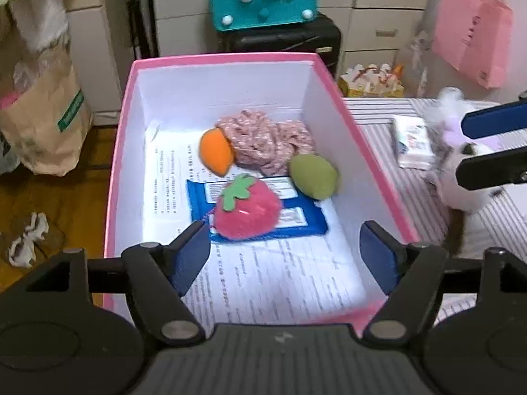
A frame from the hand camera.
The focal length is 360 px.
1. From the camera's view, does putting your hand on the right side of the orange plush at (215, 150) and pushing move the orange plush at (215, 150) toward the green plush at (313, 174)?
No.
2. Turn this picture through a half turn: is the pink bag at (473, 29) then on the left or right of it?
Left.
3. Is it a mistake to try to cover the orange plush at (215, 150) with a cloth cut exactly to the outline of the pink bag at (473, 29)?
No.
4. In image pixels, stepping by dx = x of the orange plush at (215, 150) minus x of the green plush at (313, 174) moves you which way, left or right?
Left.
